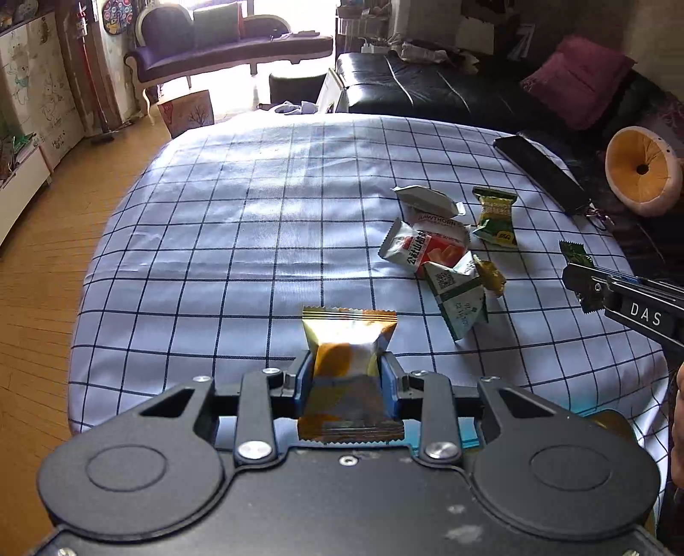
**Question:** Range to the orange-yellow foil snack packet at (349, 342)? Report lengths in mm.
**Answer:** 137 mm

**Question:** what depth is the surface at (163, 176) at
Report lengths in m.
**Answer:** 0.34 m

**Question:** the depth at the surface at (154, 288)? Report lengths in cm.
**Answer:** 25 cm

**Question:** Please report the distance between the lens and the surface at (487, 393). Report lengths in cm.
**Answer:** 8 cm

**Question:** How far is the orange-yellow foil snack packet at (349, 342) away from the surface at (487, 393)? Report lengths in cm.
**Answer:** 7 cm

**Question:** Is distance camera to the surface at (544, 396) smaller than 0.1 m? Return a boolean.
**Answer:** False

